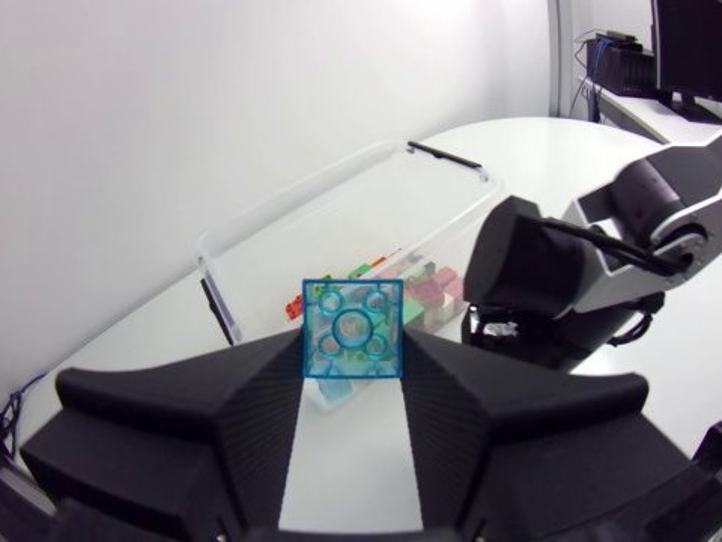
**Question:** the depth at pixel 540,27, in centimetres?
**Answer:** 94.7 cm

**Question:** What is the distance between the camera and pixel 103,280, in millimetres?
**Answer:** 488 mm

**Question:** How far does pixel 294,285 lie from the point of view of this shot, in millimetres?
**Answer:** 421 mm

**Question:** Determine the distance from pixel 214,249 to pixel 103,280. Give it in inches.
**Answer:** 13.6 in

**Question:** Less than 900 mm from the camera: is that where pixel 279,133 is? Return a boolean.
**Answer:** True

